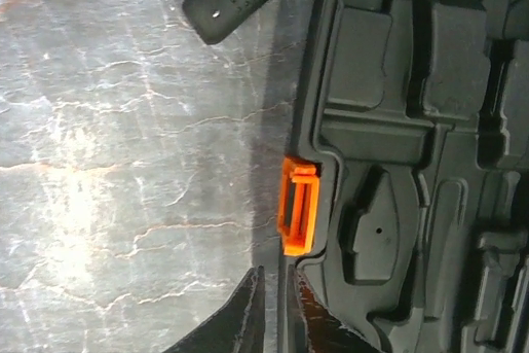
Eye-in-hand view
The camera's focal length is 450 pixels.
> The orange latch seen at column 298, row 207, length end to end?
Somewhere around 0.039 metres.
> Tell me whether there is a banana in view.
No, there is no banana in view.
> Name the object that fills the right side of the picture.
A dark molded plastic case
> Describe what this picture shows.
A dark molded plastic case with an orange latch lies on a grey, marble-like surface with pale veins, with the dark tips of a gripper at the bottom edge and part of another dark object at the top.
